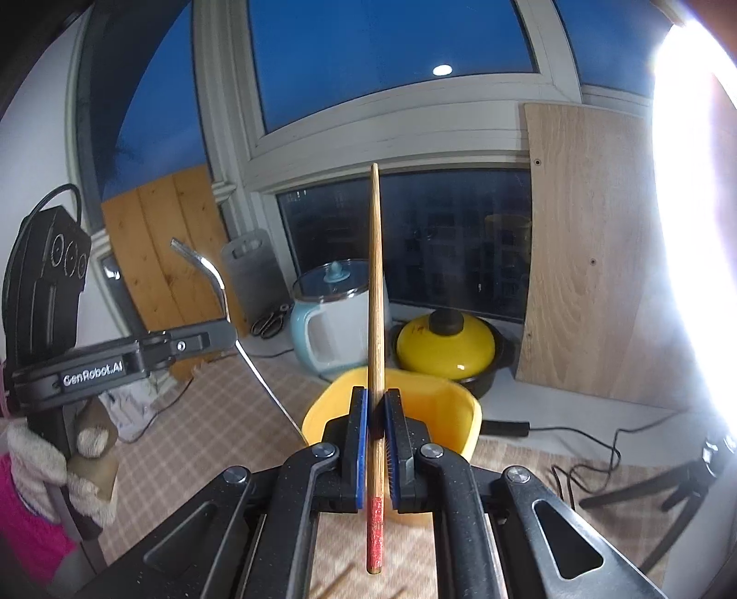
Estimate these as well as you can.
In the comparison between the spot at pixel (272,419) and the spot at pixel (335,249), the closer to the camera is the spot at pixel (272,419).
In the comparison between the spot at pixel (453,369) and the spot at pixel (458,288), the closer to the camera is the spot at pixel (453,369).
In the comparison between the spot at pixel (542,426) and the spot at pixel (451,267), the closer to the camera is the spot at pixel (542,426).
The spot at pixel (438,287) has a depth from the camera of 57.0 centimeters.
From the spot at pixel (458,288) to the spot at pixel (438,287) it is 4.3 centimeters.
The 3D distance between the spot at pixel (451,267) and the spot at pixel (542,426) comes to 33.5 centimeters.
